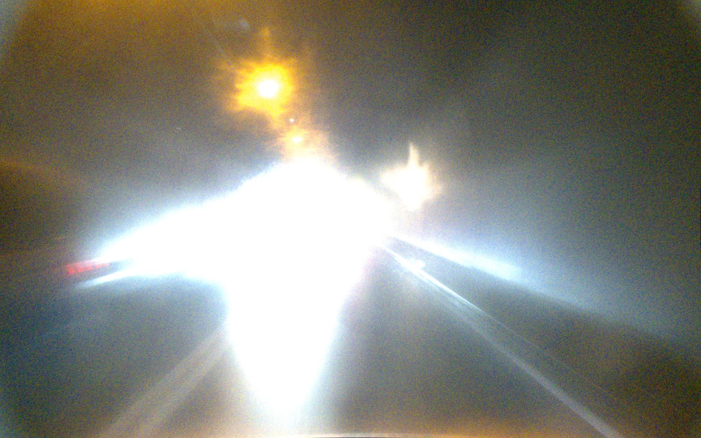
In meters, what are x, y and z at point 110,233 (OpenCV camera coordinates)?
(-2.25, 0.15, 5.40)

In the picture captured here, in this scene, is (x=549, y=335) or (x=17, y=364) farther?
(x=549, y=335)

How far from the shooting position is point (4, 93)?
11.3 m

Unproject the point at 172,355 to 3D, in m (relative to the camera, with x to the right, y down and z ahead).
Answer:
(-1.98, 1.44, 6.35)

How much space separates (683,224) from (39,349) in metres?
6.28

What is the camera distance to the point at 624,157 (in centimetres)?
770

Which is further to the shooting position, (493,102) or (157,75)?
(157,75)

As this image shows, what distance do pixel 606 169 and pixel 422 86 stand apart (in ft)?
29.3

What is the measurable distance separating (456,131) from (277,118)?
24.8 ft

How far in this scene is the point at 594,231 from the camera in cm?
859

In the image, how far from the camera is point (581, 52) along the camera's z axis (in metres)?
8.60

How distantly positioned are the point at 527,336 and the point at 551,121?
4391 millimetres

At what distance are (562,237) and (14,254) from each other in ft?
26.8

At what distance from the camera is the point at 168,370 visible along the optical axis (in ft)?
20.0

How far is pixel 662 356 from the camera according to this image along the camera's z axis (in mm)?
6096

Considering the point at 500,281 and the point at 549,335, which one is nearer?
the point at 549,335

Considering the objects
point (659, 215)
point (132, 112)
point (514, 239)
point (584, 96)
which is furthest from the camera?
point (132, 112)

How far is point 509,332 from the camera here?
780 centimetres

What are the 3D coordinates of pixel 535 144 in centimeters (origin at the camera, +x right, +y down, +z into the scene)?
(341, -129, 1121)

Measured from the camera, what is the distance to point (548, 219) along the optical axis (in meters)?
10.5

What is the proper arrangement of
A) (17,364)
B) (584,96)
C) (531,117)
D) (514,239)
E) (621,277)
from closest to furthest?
(17,364) → (621,277) → (584,96) → (531,117) → (514,239)

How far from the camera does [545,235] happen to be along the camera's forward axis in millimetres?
10369

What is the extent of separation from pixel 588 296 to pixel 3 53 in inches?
431
